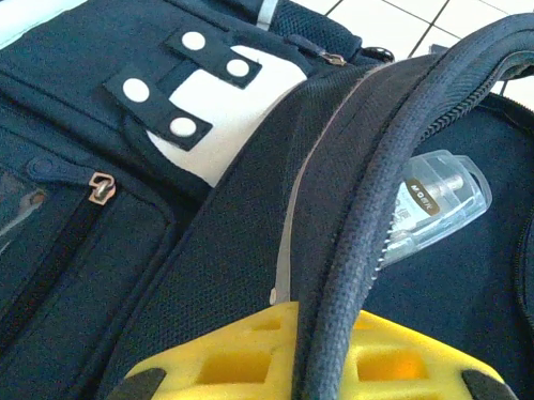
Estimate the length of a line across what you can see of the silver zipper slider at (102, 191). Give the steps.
Physical size ~ 1.6 cm
Endpoints: (102, 173), (102, 205)
Apparent size = 205 - 173 = 32 px
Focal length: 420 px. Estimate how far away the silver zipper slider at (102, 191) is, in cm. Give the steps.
Depth = focal length * physical size / apparent size = 420 * 1.6 / 32 = 21.0 cm
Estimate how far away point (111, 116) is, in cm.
22.9
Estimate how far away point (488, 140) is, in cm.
27.6
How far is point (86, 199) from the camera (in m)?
0.20
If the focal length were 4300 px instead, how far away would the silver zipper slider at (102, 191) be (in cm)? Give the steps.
Depth = focal length * physical size / apparent size = 4300 * 1.6 / 32 = 215.0 cm
